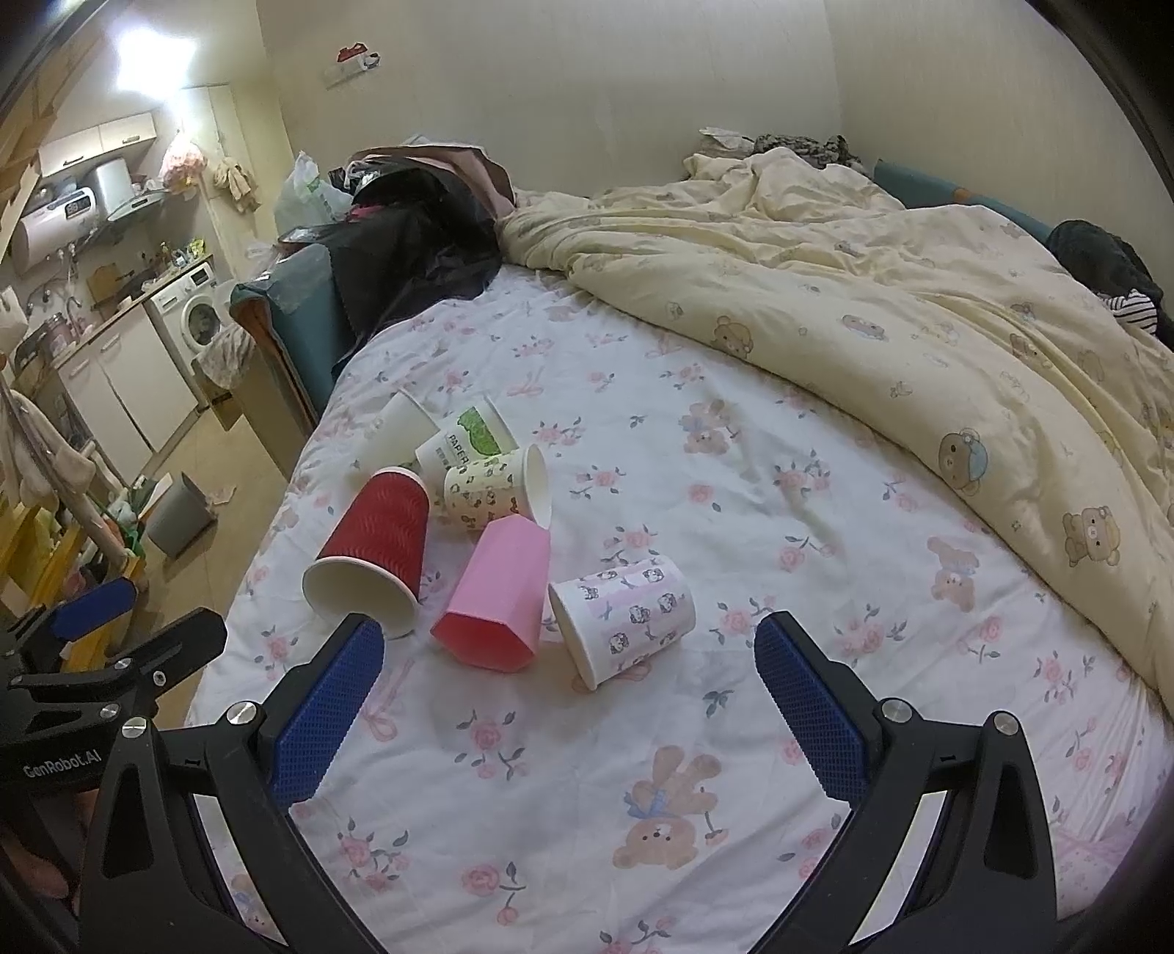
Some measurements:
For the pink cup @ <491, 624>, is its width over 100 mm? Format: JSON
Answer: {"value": false}
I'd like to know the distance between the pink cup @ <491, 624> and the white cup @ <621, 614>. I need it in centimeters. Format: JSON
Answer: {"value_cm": 7.5}
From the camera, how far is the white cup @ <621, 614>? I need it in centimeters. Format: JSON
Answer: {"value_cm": 23.9}
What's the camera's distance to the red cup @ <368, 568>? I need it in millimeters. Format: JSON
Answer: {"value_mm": 267}
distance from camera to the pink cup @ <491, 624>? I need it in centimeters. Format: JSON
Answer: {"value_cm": 25.0}
